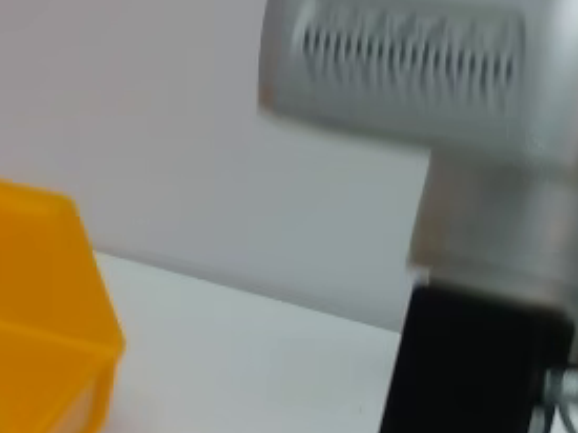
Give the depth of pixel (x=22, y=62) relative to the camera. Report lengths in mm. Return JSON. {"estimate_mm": 848}
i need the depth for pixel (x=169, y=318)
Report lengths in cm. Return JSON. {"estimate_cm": 76.9}
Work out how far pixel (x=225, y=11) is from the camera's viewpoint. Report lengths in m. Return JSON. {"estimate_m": 0.817}
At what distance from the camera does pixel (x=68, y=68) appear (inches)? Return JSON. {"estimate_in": 33.2}
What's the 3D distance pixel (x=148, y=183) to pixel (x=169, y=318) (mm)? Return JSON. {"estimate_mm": 120}
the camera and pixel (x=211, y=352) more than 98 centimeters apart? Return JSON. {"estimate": false}
